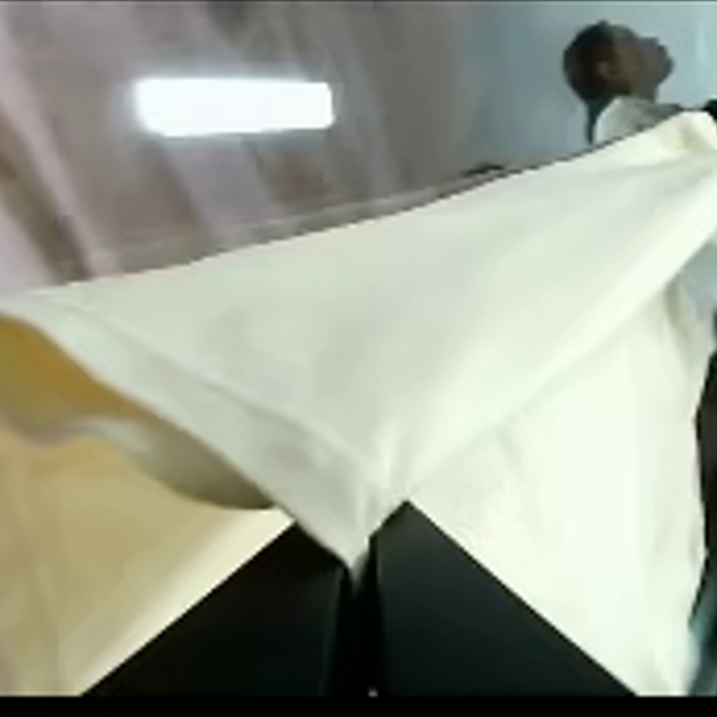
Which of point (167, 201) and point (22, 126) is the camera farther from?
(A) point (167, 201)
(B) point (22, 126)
A
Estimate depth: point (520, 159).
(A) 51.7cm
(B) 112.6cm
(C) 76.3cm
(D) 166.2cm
A
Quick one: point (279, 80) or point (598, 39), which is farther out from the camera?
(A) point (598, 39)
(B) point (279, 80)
A
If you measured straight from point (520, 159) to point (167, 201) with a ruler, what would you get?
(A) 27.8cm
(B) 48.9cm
A
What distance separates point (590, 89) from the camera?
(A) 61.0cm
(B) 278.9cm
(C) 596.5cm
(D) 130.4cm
A
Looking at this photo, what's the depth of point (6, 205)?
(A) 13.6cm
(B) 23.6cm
B
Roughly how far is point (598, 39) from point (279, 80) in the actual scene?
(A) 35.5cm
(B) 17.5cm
A
